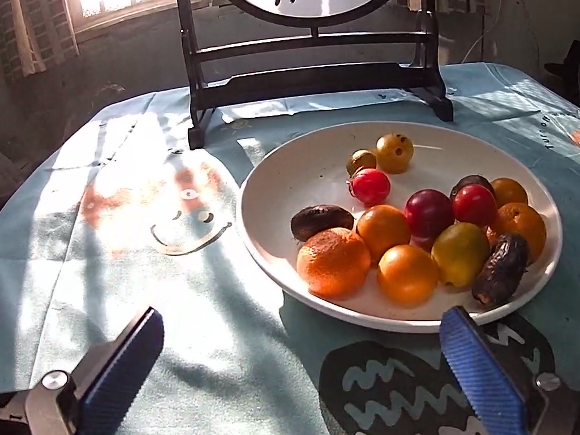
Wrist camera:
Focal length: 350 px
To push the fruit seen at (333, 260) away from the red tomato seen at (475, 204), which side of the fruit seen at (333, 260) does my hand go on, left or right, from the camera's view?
right
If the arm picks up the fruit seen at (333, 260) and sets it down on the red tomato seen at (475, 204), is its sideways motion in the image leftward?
no
